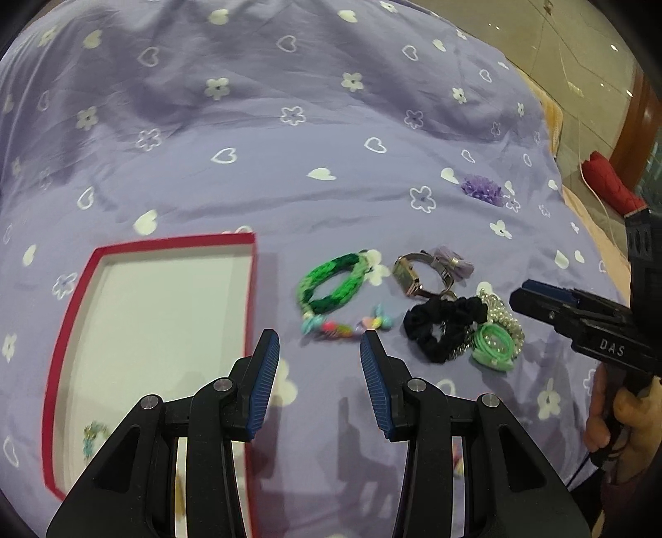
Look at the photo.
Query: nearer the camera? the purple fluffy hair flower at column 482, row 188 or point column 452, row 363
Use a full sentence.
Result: Of the purple fluffy hair flower at column 482, row 188 and point column 452, row 363, the shallower in depth is point column 452, row 363.
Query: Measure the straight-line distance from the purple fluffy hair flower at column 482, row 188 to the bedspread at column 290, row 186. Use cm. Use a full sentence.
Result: Measured in 3D, the distance from the purple fluffy hair flower at column 482, row 188 to the bedspread at column 290, row 186 is 30.6 cm.
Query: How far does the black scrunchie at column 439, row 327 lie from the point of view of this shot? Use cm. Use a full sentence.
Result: In this image, the depth of the black scrunchie at column 439, row 327 is roughly 20.6 cm.
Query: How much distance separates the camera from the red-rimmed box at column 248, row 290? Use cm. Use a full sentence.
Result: Looking through the camera, the red-rimmed box at column 248, row 290 is about 20.0 cm away.
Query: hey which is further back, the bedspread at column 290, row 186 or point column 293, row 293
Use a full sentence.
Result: Of the bedspread at column 290, row 186 and point column 293, row 293, the more remote from the camera is the bedspread at column 290, row 186.
